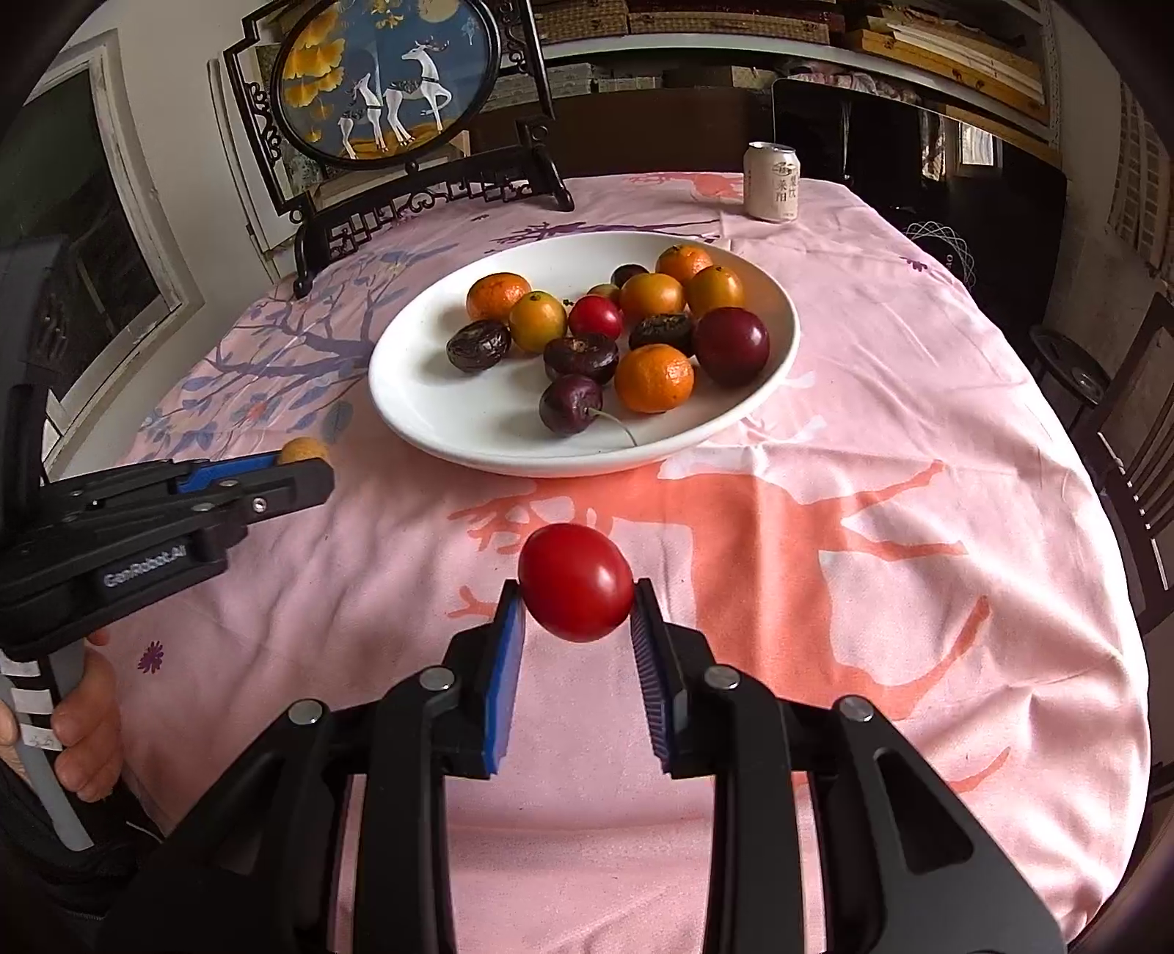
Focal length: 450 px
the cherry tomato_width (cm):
2.8
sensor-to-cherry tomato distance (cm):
10.6
